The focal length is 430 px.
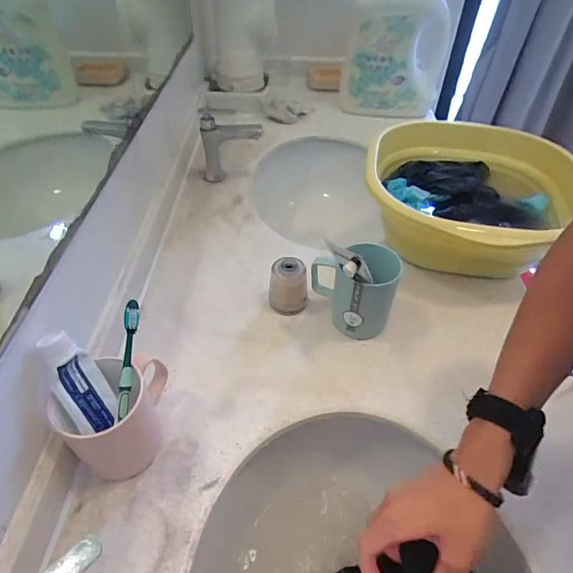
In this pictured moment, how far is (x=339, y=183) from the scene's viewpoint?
1.008 metres

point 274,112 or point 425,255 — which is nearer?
point 425,255

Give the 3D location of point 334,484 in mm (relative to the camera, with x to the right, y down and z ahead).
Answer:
(61, 253, 549)

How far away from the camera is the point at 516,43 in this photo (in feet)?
3.842

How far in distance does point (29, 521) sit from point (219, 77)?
1.030m

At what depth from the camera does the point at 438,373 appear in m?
0.534

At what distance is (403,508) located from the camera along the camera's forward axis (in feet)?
1.182

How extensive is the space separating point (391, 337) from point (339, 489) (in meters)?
0.206

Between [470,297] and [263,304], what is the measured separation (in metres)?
0.307

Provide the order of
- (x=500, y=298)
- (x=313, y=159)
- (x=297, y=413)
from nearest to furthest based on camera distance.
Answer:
(x=297, y=413) < (x=500, y=298) < (x=313, y=159)

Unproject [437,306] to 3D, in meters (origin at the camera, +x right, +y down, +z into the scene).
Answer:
(0.217, 0.028, 0.618)

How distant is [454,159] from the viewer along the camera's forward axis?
0.800 m

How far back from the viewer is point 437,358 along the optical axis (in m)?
0.549

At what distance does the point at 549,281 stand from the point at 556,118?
119.3cm

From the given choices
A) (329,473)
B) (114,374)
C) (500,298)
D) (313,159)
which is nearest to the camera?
(114,374)

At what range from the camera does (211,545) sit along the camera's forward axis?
501mm

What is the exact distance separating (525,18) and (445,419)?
115.9cm

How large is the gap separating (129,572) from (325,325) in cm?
35.1

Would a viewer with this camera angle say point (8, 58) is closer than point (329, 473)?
No

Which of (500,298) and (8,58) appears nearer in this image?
(500,298)

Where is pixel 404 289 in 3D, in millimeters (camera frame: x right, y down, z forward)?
(172, 4, 628)

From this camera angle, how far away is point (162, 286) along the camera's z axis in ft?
2.103

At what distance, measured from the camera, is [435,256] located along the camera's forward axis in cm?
64.6
